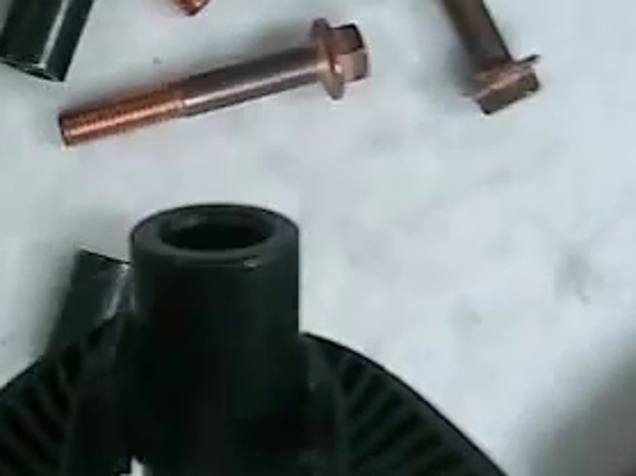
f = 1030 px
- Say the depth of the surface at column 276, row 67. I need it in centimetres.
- Close to 23.4cm.
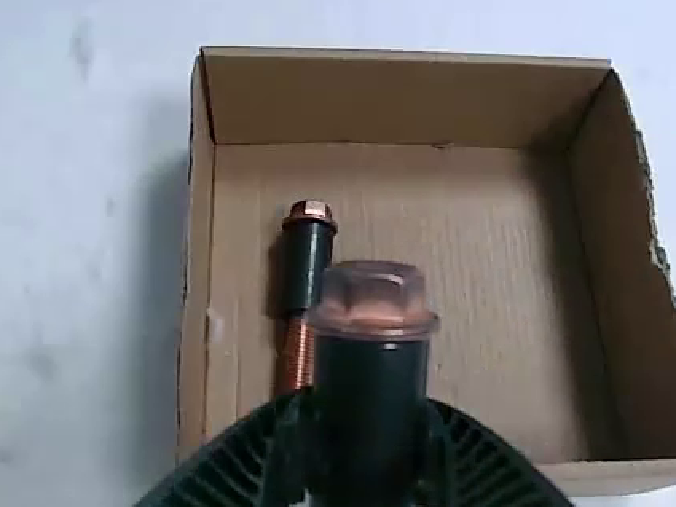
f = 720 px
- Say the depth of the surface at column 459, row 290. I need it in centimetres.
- Close to 26.2cm.
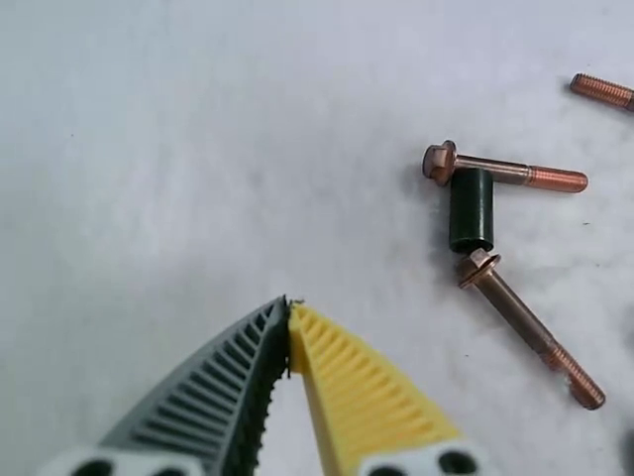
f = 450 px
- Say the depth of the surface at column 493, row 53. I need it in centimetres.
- Close to 23.4cm.
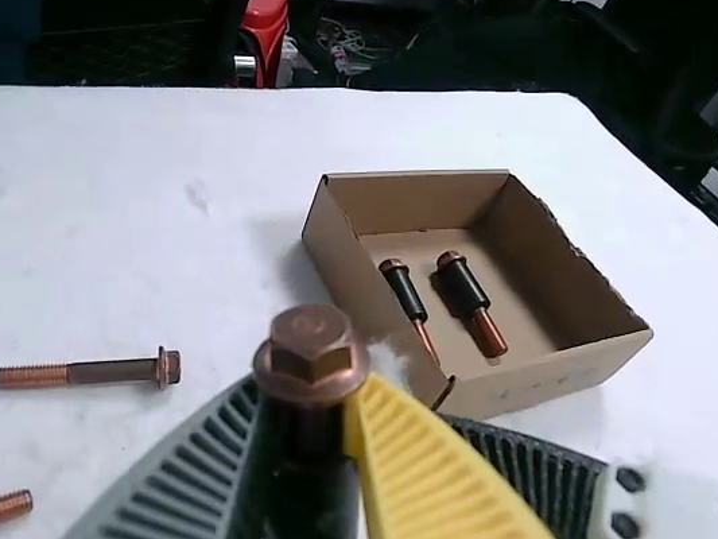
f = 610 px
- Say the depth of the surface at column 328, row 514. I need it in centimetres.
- Close to 12.3cm.
